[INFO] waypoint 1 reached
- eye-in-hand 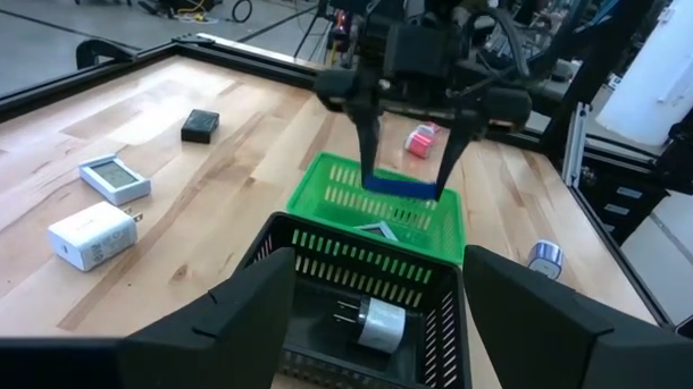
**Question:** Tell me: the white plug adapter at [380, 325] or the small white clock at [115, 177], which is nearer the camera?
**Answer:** Looks like the white plug adapter.

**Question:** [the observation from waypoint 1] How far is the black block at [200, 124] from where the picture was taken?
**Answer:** Its depth is about 18.0 inches.

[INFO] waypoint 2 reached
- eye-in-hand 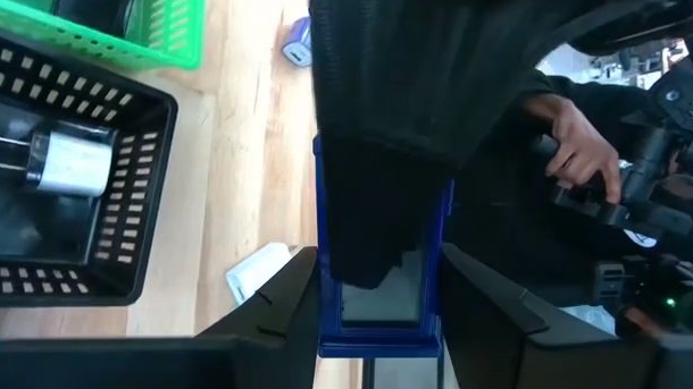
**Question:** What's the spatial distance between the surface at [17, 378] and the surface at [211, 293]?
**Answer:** Estimated: 9.7 inches.

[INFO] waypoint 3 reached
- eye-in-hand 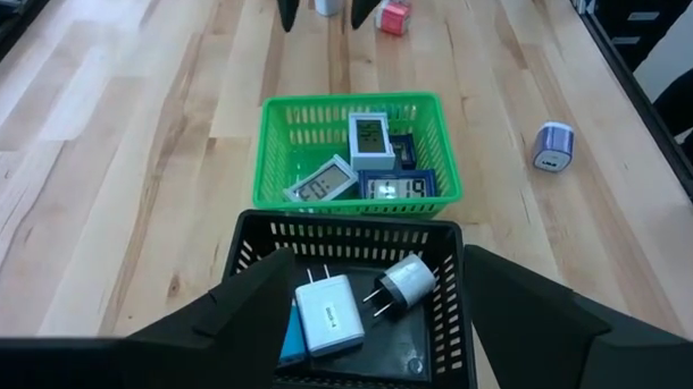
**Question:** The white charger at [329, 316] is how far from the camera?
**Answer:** The depth is 9.6 inches.

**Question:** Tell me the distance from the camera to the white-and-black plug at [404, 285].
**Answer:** Roughly 9.9 inches from the viewpoint.

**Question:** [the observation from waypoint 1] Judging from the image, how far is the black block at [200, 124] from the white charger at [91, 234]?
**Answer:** 8.8 inches

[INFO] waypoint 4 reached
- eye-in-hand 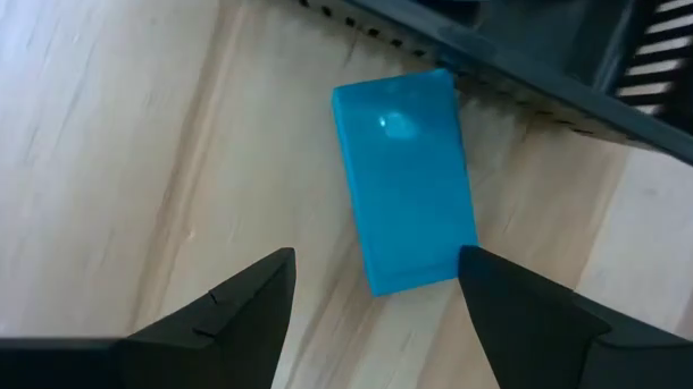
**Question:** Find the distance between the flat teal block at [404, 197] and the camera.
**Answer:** 4.1 inches, roughly.

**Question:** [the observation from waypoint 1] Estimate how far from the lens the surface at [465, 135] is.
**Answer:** About 12.3 inches.

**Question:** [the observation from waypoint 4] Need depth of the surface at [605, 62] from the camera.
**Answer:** That's 4.6 inches.

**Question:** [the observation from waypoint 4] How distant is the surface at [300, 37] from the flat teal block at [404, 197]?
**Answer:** Just about 2.3 inches.

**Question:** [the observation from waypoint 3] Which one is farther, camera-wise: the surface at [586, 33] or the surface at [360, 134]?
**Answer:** I'd go with the surface at [586, 33].

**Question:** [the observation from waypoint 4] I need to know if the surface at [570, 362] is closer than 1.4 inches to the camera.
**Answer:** no

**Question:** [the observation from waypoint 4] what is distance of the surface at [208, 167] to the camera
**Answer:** Roughly 4.5 inches.

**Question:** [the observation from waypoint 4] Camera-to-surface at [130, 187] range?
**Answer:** Roughly 4.5 inches from the viewpoint.

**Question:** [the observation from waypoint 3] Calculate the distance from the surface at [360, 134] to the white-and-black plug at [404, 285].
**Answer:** That's roughly 5.2 inches.

